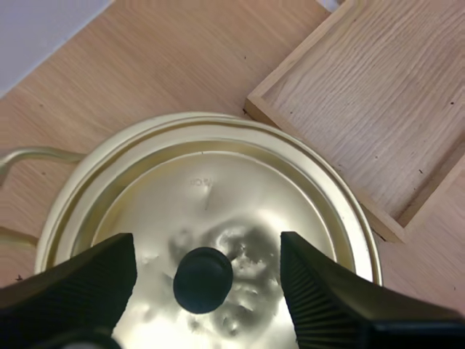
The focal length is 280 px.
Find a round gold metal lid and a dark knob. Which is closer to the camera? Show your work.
Round gold metal lid: at (187, 181), depth ≈ 15.5 cm
Dark knob: at (202, 283), depth ≈ 11.8 cm
Comparison: 11.8 < 15.5
Closer to the camera: dark knob
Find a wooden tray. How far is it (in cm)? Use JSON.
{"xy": [368, 90], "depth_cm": 23.7}
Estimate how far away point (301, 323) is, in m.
0.094
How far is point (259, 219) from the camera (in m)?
0.153
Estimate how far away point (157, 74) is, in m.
0.236
